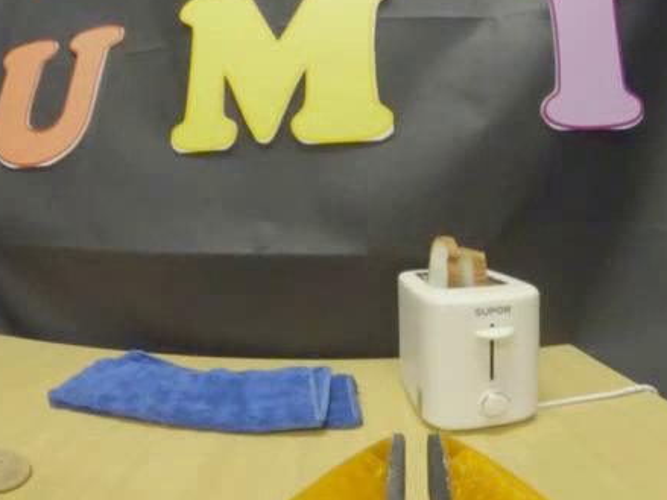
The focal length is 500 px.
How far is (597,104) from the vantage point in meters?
0.609

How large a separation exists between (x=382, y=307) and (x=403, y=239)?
0.121 m

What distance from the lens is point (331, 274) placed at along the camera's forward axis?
73.7 cm

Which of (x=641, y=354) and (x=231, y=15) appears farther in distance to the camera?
(x=231, y=15)

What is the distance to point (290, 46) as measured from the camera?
0.722m

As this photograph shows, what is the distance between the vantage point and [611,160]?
627 mm

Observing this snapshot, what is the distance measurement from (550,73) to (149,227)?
2.201 feet

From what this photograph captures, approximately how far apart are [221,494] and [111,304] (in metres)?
0.554

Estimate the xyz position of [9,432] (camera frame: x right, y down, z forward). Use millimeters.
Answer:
(-379, 227, 443)

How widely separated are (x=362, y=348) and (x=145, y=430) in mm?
373

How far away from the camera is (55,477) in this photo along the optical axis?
36.2cm

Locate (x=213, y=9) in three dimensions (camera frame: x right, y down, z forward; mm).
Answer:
(-218, -459, 750)

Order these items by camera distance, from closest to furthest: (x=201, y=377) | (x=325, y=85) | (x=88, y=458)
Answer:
(x=88, y=458) < (x=201, y=377) < (x=325, y=85)

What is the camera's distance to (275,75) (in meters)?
0.731

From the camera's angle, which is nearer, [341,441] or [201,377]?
[341,441]

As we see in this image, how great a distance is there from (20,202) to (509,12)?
0.930 metres

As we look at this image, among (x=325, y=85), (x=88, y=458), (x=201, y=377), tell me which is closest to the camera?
(x=88, y=458)

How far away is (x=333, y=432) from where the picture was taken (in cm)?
49.9

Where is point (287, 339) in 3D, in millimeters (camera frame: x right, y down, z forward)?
(-74, 158, 777)

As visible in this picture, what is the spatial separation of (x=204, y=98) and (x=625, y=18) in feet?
2.195

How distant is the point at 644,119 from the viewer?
1.965 feet

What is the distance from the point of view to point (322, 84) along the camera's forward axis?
71.4cm
